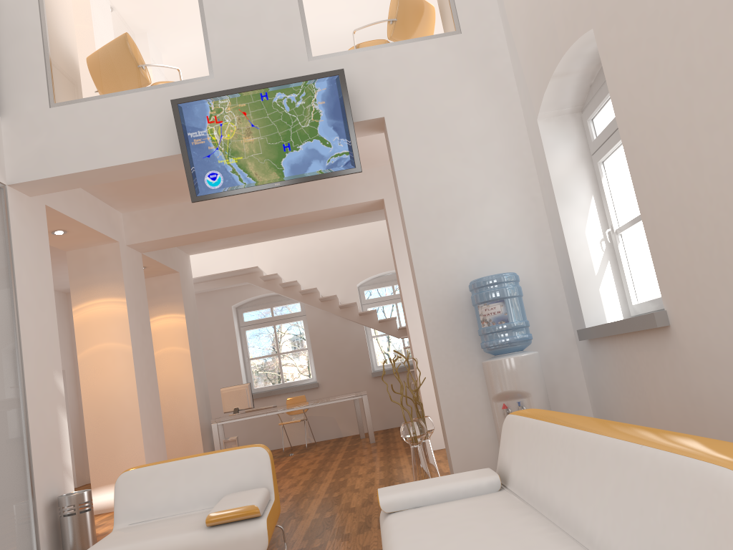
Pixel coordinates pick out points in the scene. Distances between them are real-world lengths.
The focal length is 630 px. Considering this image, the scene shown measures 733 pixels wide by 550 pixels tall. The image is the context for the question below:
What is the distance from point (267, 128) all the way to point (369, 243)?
6.63m

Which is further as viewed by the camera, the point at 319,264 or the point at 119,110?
the point at 319,264

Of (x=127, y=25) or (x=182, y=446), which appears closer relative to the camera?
(x=127, y=25)

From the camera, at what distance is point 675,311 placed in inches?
126

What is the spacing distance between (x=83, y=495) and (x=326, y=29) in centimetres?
428

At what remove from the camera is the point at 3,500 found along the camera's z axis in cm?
446

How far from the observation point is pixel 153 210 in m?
7.69

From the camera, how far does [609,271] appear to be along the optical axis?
4.67m

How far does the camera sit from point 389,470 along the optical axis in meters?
6.31

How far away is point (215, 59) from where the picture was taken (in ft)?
17.5

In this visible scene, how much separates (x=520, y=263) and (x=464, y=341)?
0.76m

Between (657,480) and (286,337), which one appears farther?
(286,337)

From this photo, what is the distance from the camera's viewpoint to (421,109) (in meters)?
5.22

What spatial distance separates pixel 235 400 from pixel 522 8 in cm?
678

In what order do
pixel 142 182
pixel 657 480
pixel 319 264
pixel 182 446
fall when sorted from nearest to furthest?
pixel 657 480, pixel 142 182, pixel 182 446, pixel 319 264

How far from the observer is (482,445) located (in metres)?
4.80

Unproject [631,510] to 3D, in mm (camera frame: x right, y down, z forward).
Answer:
(637, 564, 1524)

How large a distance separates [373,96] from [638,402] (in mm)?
3090

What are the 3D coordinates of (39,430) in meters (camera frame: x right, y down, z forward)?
(-2.59, 1.23, 5.03)

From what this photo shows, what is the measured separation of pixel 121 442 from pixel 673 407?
5.82m

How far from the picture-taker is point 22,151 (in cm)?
525

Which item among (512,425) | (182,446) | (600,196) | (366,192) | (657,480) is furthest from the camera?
(182,446)

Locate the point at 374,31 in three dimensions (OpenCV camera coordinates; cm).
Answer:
(7, -205, 536)
